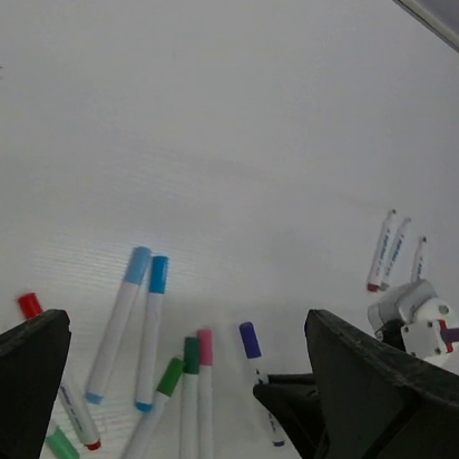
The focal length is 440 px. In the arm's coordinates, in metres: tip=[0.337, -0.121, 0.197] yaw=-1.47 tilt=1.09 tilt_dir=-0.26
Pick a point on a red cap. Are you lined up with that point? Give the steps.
Red cap: pixel (28, 302)
Where the gripper would land if it went straight down: (49, 312)
Gap right in the picture ≈ -0.015 m
Gap up in the picture ≈ 0.008 m
Picture right, in the arm's axes = (cos(yaw), sin(yaw)) = (cos(-1.47), sin(-1.47)) = (0.101, -0.995)
Picture up, in the arm's axes = (-sin(yaw), cos(yaw)) = (0.995, 0.101)
Move = gap right · picture right + gap up · picture up = -0.015 · (0.101, -0.995) + 0.008 · (0.995, 0.101) = (0.006, 0.016) m
Target = tip + move = (0.337, -0.121) + (0.006, 0.016) = (0.343, -0.105) m
Length of the move = √(0.006² + 0.016²) = 0.017 m
Lined up (within 0.02 m)? 0.017 < 0.02, so yes
